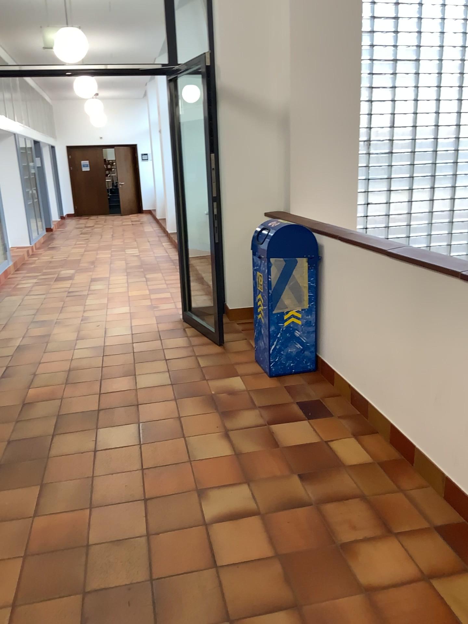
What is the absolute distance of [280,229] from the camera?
3.55m

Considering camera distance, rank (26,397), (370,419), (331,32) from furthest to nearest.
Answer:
(331,32), (26,397), (370,419)

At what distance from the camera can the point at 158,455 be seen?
9.10ft

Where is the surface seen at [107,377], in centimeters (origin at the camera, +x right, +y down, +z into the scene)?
(-93, 54, 383)

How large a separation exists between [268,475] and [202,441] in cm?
49

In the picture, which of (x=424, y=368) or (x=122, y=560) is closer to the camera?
(x=122, y=560)

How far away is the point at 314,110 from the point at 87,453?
343 cm

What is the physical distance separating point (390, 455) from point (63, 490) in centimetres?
164

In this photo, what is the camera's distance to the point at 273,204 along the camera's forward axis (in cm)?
498

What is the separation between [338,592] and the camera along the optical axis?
6.13 feet

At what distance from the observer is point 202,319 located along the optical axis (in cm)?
493

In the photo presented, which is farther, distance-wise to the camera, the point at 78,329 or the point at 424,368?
the point at 78,329

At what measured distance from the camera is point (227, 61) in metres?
4.51

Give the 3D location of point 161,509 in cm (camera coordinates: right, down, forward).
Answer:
(-33, 92, 234)

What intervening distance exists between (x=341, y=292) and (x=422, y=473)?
1.21 metres

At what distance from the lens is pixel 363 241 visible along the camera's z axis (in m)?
2.98

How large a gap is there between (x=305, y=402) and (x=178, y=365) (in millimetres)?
1134

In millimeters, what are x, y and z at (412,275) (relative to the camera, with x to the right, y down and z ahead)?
(849, -141, 2457)

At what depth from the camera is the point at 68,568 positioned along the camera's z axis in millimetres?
2025

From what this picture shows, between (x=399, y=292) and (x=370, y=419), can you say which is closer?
(x=399, y=292)

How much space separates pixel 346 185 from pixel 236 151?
1.07 metres

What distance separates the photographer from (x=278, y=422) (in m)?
3.09

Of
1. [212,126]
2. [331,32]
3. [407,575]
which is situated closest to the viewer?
[407,575]
